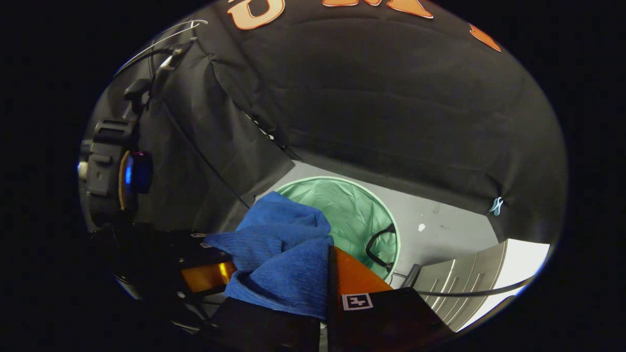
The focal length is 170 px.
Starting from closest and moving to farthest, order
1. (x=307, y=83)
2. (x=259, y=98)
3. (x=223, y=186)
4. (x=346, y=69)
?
(x=346, y=69)
(x=307, y=83)
(x=259, y=98)
(x=223, y=186)

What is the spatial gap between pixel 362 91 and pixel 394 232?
0.519m

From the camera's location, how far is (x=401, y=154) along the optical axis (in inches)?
26.01

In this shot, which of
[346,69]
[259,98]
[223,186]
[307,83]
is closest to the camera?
[346,69]

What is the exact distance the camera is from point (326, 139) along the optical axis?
78.2 cm

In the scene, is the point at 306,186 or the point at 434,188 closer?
the point at 306,186

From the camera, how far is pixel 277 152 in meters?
0.947

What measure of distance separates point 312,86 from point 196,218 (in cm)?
108.2

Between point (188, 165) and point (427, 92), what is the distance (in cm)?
113.6

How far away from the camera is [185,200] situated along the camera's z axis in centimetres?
77.3

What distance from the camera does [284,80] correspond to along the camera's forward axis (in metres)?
0.574

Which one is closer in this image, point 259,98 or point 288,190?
point 288,190

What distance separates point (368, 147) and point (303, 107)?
0.354m

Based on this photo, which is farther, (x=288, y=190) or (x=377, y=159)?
(x=377, y=159)

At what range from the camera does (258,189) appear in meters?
0.984

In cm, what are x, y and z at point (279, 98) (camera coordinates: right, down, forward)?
(-15.8, -40.3, 67.2)

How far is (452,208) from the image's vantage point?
753mm

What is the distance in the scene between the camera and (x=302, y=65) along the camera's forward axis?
19.09 inches

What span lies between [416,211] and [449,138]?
556 millimetres

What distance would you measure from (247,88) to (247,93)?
35 millimetres

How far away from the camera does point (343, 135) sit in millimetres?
717

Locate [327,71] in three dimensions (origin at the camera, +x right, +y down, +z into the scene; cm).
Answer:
(4.6, -42.6, 47.3)

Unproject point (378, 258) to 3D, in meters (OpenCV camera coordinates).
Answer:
(0.147, 0.212, 0.306)
